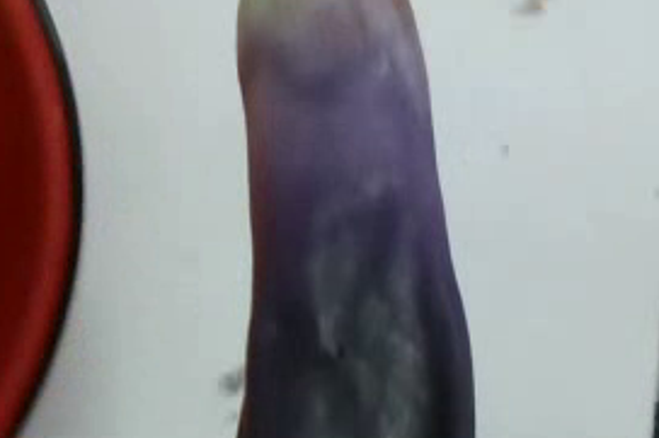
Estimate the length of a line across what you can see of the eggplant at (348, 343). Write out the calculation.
Physical span ≈ 2.8 cm
Edge pixels: (248, 346), (468, 340)
Span in the image = sqrt((468 - 248)^2 + (346 - 340)^2) = 220 px
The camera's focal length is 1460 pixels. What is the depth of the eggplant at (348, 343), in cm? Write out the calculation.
Distance from the camera = focal length * physical span / span in the image = 1460 * 2.8 / 220 = 18.6 cm
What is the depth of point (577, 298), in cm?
38.2
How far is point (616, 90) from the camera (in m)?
0.391
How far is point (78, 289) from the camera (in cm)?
36.4
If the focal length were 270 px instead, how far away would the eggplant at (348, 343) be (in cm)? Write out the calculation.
Distance from the camera = focal length * physical span / span in the image = 270 * 2.8 / 220 = 3.4 cm
